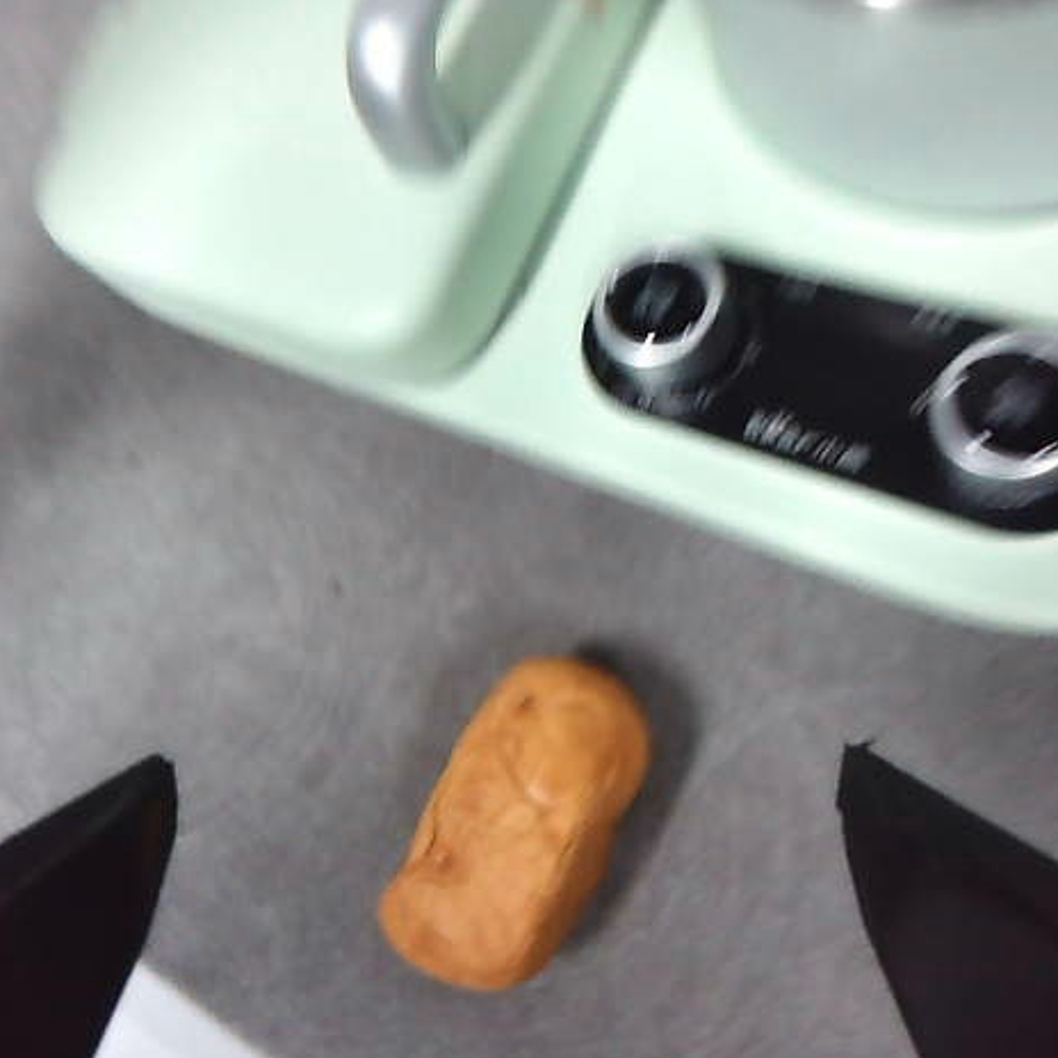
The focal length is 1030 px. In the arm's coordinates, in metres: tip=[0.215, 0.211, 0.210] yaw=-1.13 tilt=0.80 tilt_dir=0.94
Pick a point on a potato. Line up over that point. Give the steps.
Potato: pixel (521, 819)
Where the gripper would land: (800, 836)
Offset right in the image ≈ -0.061 m
Offset up in the image ≈ 0.002 m
Image right, in the arm's axes = (cos(yaw), sin(yaw)) = (cos(-1.13), sin(-1.13)) = (0.427, -0.904)
Image up, in the arm's axes = (-sin(yaw), cos(yaw)) = (0.904, 0.427)
Move = offset right × image right + offset up × image up = -0.061 × (0.427, -0.904) + 0.002 × (0.904, 0.427) = (-0.024, 0.056) m
New position = tip + move = (0.215, 0.211) + (-0.024, 0.056) = (0.191, 0.267) m
Distance to move = √((-0.024)² + 0.056²) = 0.061 m
Lined up already (within 0.02 m)? 0.061 ≥ 0.02, so no
